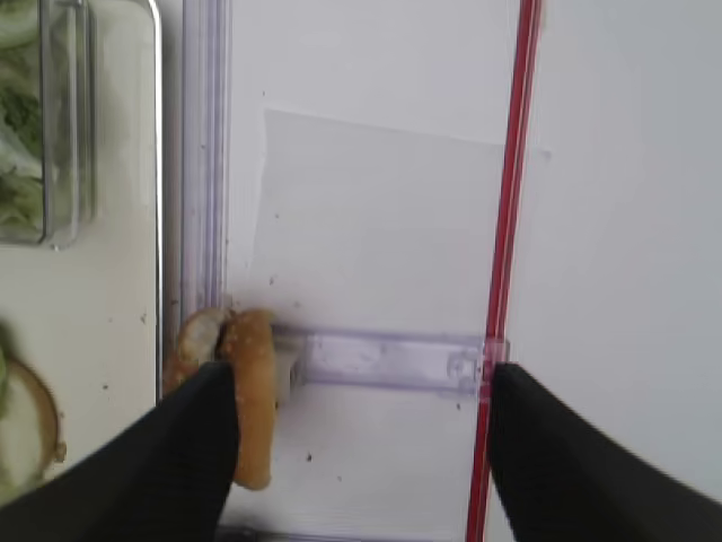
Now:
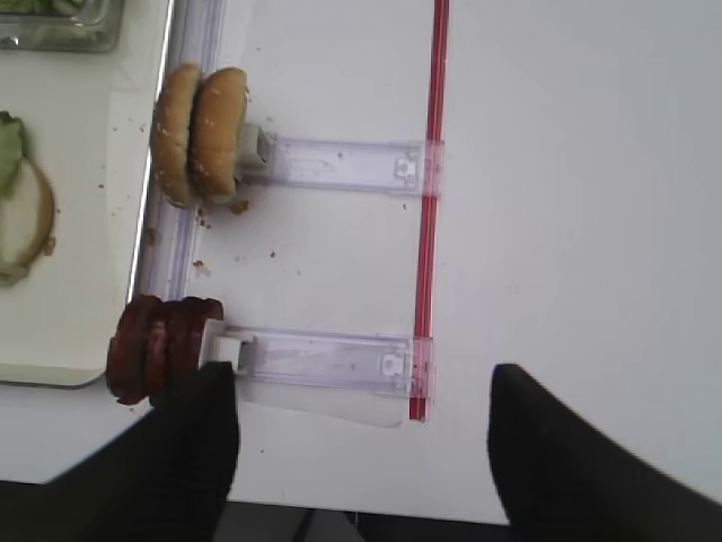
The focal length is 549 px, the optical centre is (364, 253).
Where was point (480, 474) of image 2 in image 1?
out of view
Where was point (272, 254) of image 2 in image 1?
[308, 458]
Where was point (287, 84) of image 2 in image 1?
[316, 259]
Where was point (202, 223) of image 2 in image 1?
hidden
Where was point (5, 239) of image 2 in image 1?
[10, 463]
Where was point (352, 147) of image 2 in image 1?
[398, 339]
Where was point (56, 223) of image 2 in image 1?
[63, 428]
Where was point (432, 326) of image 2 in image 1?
[484, 535]
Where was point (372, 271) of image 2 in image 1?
[420, 479]
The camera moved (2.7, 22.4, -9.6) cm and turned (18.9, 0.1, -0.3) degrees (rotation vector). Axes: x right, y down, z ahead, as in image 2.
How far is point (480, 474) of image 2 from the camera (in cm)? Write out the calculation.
Match in image 1: out of view, so can't triangulate
Depth ~ 34.4 cm
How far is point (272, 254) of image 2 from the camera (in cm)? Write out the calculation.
Match in image 1: (308, 458)
Lens distortion: small
With the camera's turn undone = (308, 458) rotated by (-18.9, -0.1, 0.3) degrees = (293, 703)
Shift in y = 703 - 254 = 449 px
Pixels from centre = 703 - 253 = 450 px
Depth = (focal length * move down - pixels from centre * move ahead) / shift = (549 * 22.4 - 450 * (-9.6)) / 449 = (12297.6 - (-4320)) / 449 = 16617.6 / 449 = 37.0 cm
